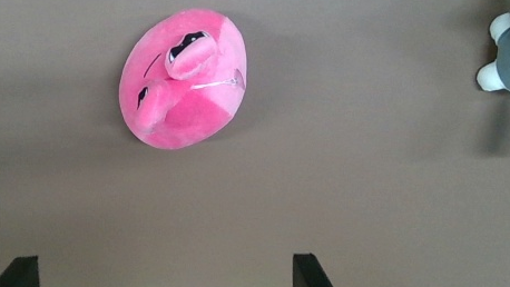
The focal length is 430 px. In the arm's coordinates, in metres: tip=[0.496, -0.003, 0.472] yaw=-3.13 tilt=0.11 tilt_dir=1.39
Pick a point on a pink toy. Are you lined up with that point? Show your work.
Pink toy: at (183, 78)
Where the gripper would land: (188, 92)
Gap right in the picture: about -0.005 m
Gap up in the picture: about 0.021 m
Picture right, in the arm's axes = (cos(yaw), sin(yaw)) = (cos(-3.13), sin(-3.13)) = (-1.000, -0.012)
Picture up, in the arm's axes = (-sin(yaw), cos(yaw)) = (0.012, -1.000)
Move = gap right * picture right + gap up * picture up = -0.005 * (-1.000, -0.012) + 0.021 * (0.012, -1.000) = (0.005, -0.021) m
New position = tip + move = (0.496, -0.003) + (0.005, -0.021) = (0.501, -0.024) m
Distance to move = sqrt(0.005^2 + (-0.021)^2) = 0.022 m
Lined up (within 0.02 m)? 0.022 >= 0.02, so no
